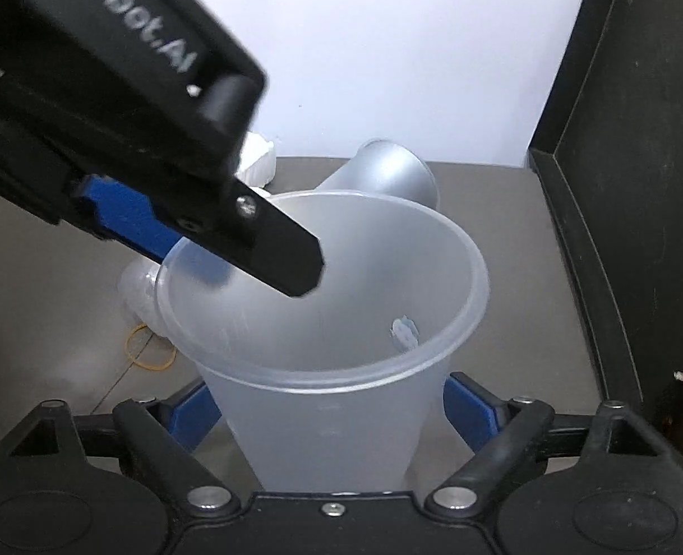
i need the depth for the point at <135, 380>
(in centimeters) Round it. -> 33 cm.
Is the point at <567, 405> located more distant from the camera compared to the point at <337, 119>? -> No.
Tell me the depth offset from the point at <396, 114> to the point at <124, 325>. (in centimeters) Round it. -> -10 cm.
